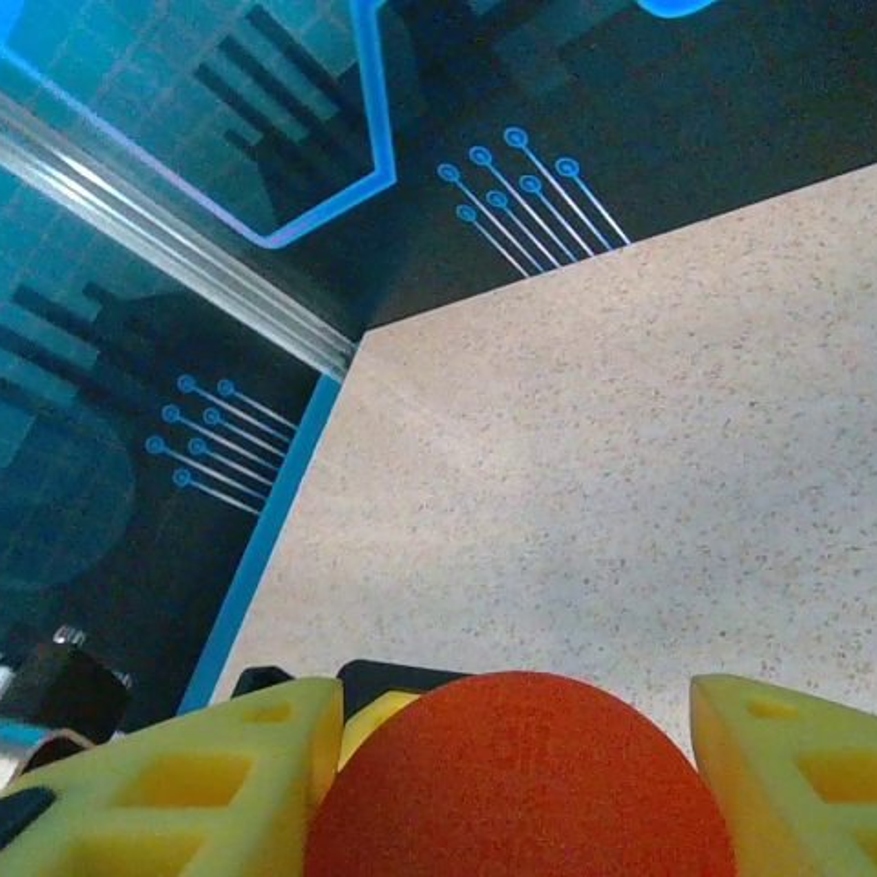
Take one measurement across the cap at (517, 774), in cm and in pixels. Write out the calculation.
Real span ≈ 4.1 cm
Opposite edges: (340, 774), (698, 774)
Apparent span = 698 - 340 = 358 px
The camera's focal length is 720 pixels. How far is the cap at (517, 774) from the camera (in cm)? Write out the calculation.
Depth = focal length · real span / apparent span = 720 · 4.1 / 358 = 8.2 cm
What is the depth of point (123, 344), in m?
0.714
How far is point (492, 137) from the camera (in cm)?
52.1
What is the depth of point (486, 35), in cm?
44.7
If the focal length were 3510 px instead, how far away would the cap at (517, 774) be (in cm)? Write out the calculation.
Depth = focal length · real span / apparent span = 3510 · 4.1 / 358 = 40.2 cm
